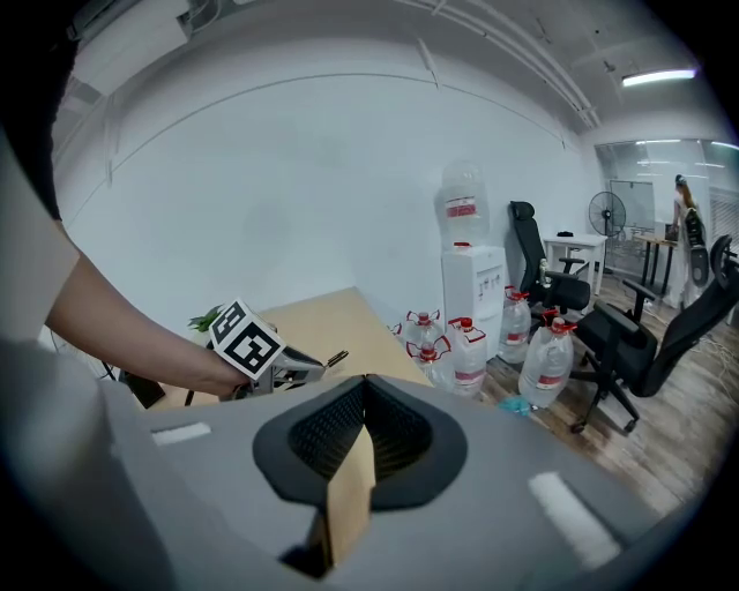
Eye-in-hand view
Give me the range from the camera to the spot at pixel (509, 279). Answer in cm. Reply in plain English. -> Its depth is about 134.8 cm.
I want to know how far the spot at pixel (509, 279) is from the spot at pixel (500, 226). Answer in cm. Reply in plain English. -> Estimated: 50.9 cm.
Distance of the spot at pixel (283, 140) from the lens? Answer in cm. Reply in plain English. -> The camera is 74.9 cm from the spot at pixel (283, 140).
